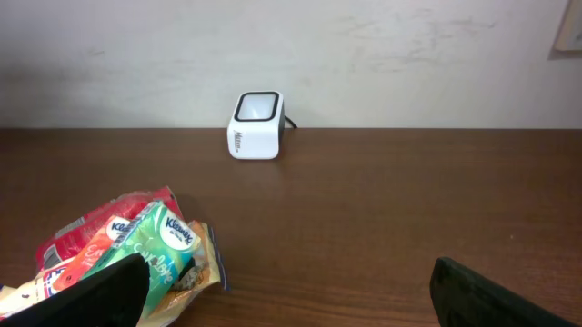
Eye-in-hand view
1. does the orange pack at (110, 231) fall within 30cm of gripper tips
Yes
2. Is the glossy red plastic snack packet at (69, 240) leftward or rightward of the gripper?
Left
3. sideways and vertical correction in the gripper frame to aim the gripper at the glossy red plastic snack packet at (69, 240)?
Left: 232mm, then down: 132mm
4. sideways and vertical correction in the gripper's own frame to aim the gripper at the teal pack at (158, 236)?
Left: 104mm, then down: 80mm
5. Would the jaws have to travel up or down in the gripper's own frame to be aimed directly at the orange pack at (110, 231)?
Down
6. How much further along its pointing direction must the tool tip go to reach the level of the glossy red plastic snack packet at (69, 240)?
Approx. 173mm
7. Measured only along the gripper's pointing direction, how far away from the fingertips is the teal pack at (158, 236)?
Approx. 116mm
